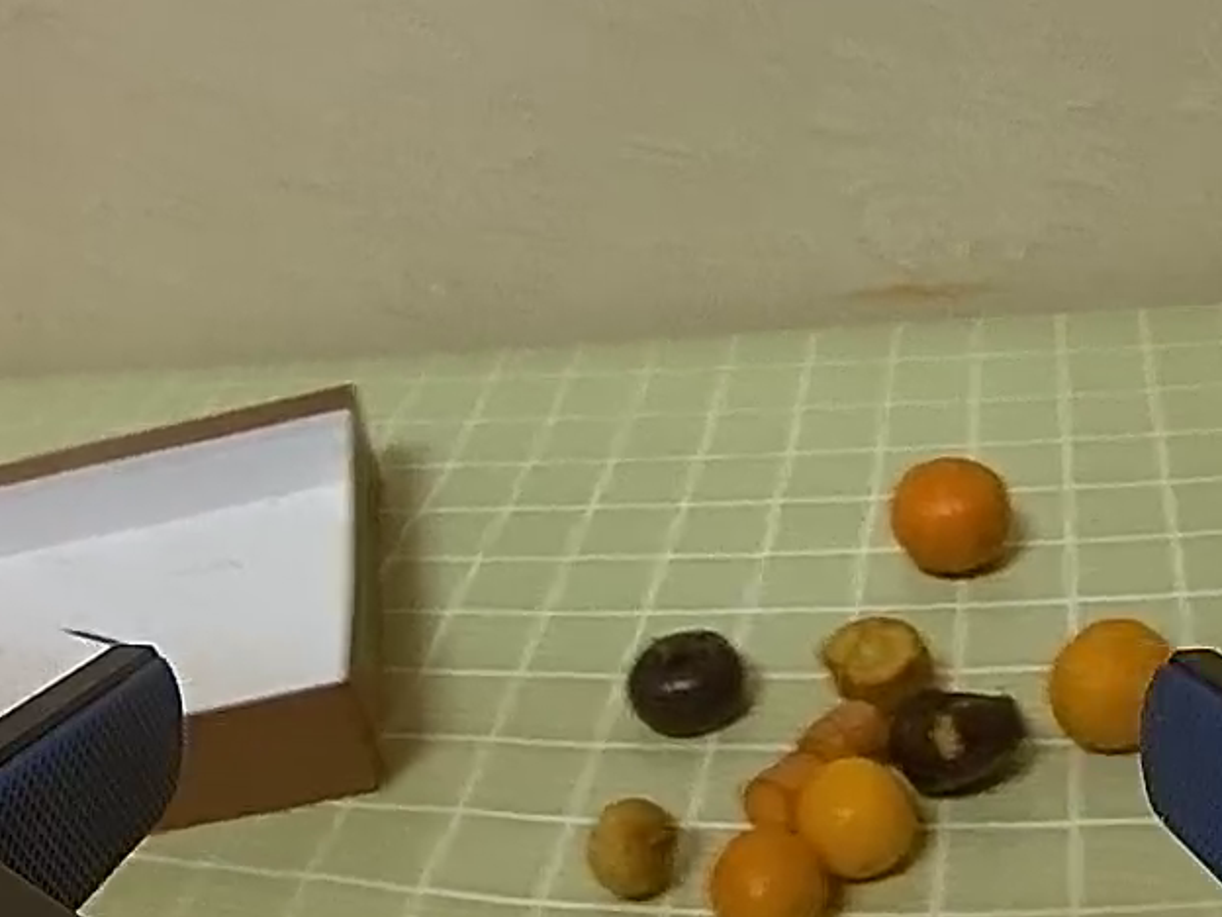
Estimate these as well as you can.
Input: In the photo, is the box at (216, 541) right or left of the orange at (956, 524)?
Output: left
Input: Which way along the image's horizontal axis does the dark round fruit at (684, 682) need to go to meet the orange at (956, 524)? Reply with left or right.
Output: right
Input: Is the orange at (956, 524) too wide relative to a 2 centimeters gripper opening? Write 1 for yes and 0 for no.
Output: 1
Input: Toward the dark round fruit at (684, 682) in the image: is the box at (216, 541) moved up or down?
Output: down
